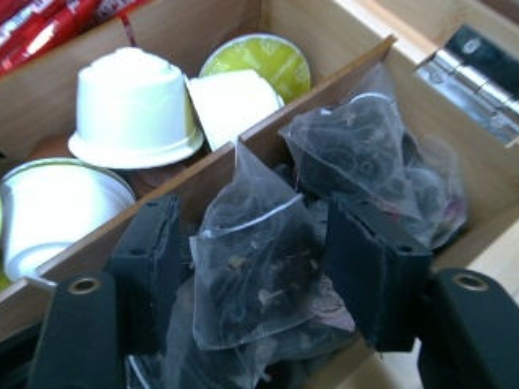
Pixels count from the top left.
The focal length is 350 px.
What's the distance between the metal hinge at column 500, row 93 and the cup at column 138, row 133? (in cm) Roughly 12.0 cm in a straight line.
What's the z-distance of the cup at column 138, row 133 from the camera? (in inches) Its depth is about 4.8 in.
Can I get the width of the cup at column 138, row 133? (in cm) I'd estimate 4.1 cm.
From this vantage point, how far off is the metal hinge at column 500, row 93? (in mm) It's 114 mm away.
